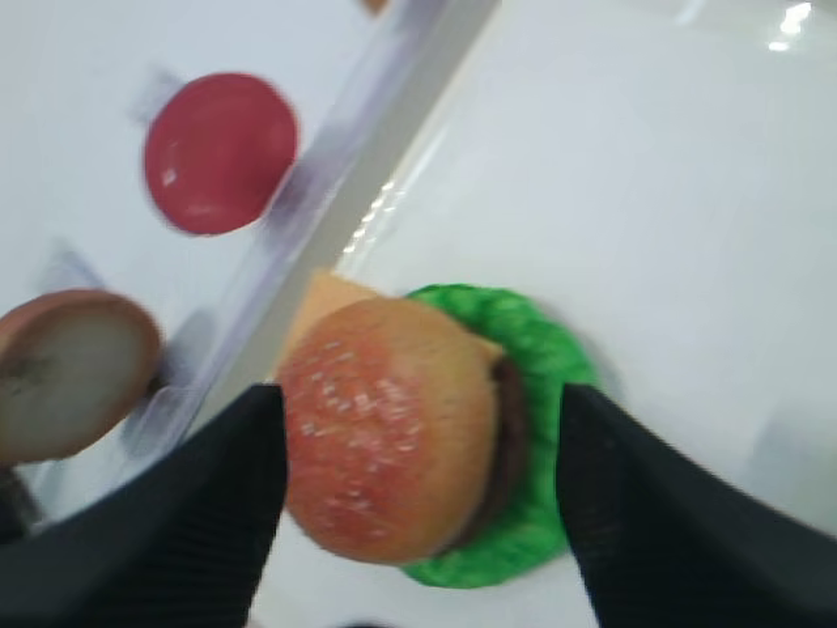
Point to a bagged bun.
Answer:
Not in this picture
Give a pixel on the top bun, and its distance along the optical axis in centimetres.
Answer:
column 392, row 431, 19.6cm
